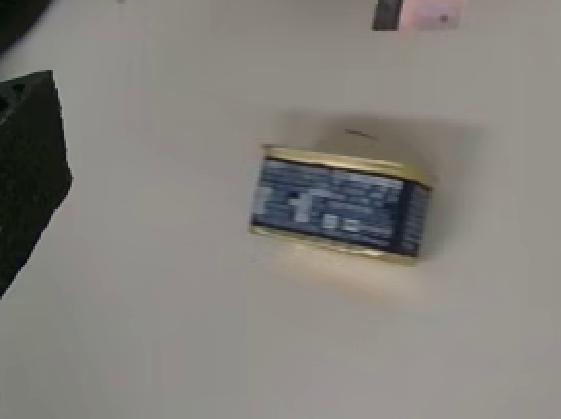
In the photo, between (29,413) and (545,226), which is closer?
(545,226)

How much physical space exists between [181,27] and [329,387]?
0.946ft

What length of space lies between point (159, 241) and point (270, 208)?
132 mm

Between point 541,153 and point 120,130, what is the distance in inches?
12.50

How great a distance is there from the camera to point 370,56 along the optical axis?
50.6 cm

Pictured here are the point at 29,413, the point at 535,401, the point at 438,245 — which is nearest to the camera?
the point at 535,401

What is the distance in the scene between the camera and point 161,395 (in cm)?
53.4

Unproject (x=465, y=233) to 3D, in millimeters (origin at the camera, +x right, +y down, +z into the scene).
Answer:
(103, 13, 446)

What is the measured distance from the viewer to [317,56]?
529 millimetres

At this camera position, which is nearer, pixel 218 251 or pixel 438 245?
pixel 438 245

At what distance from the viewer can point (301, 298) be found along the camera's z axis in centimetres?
49.4

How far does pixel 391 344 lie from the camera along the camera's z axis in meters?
0.457

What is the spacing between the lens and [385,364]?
0.456m

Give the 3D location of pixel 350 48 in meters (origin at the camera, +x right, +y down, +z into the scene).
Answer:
(0.045, -0.105, 0.517)

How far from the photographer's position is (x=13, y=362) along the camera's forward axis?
24.07 inches

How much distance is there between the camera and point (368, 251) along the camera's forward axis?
425 millimetres

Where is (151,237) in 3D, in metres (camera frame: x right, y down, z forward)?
(-0.086, 0.017, 0.570)

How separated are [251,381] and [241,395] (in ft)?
0.035

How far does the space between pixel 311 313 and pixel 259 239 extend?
6.2 cm

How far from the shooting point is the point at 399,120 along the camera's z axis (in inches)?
19.08

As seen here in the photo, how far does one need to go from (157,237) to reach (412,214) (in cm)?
20.4

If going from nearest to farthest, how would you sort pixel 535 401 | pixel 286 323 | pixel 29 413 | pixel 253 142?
pixel 535 401 < pixel 286 323 < pixel 253 142 < pixel 29 413
